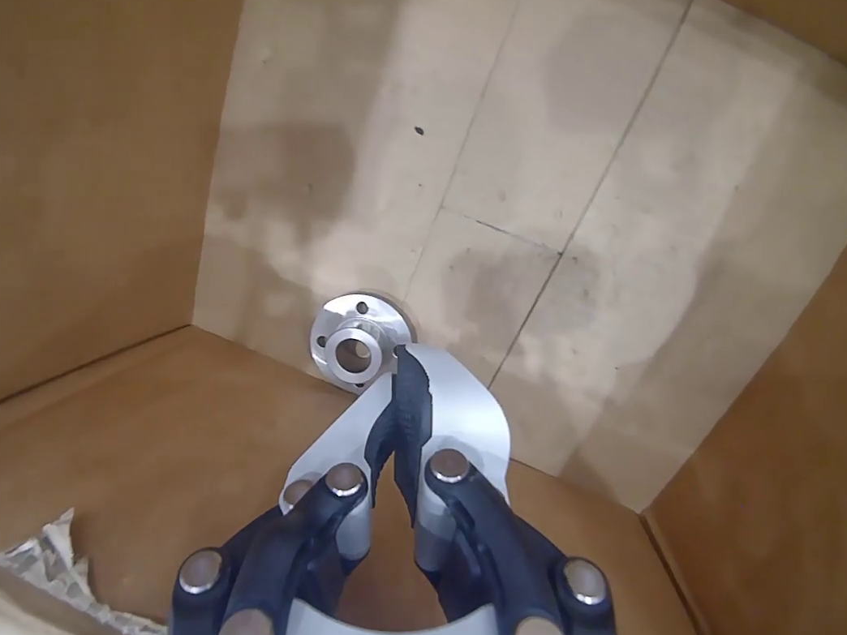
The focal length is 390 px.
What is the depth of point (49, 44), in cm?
9.9
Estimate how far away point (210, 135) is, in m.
0.180
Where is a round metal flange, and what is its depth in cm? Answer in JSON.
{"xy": [356, 332], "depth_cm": 19.6}
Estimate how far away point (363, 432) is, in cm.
10.6
